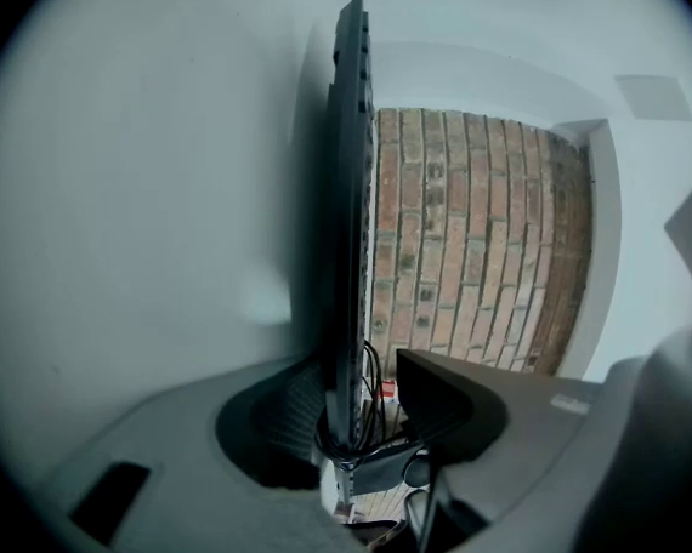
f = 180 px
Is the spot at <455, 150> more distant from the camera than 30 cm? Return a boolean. true
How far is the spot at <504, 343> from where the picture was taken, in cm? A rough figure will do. 45
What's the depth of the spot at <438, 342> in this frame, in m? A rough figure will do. 0.50
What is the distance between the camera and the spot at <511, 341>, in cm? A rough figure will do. 44
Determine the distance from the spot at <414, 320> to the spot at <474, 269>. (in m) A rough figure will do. 0.22
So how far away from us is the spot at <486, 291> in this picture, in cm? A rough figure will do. 44
